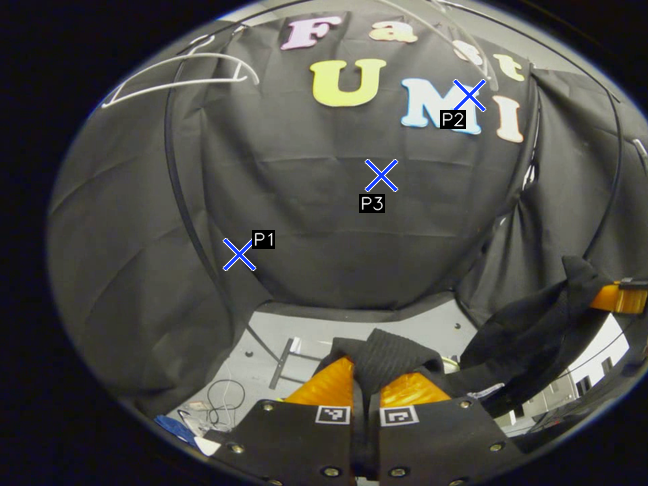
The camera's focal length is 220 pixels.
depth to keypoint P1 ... 41.8in
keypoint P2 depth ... 22.9in
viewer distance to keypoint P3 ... 32.8in
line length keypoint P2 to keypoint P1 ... 56.5in
